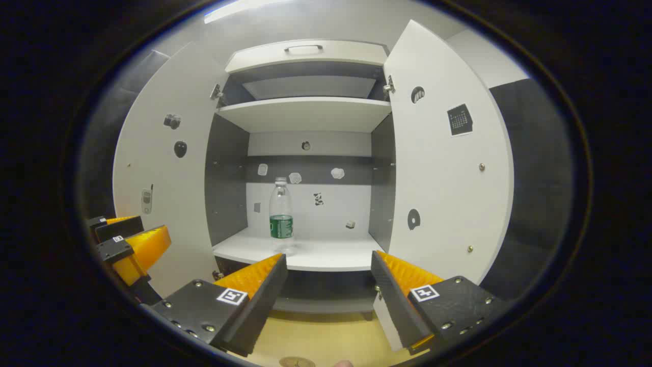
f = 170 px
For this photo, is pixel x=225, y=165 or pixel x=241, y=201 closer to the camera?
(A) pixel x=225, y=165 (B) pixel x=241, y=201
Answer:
A
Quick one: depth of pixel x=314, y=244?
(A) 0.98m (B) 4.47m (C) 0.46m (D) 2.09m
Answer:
C
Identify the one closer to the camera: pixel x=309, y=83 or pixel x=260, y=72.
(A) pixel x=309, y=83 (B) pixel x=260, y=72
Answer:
B
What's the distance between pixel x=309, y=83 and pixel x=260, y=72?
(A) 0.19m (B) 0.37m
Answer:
A
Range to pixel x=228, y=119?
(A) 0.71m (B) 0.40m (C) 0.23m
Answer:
B
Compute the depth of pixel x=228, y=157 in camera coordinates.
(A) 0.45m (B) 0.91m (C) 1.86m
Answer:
A
